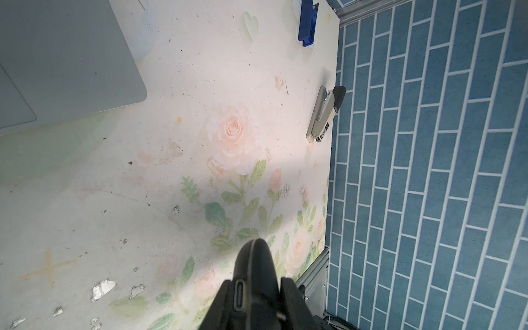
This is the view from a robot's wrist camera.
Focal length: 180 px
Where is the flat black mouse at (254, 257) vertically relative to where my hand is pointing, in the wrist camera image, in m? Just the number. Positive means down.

-0.015

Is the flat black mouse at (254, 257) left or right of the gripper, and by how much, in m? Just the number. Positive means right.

-0.002

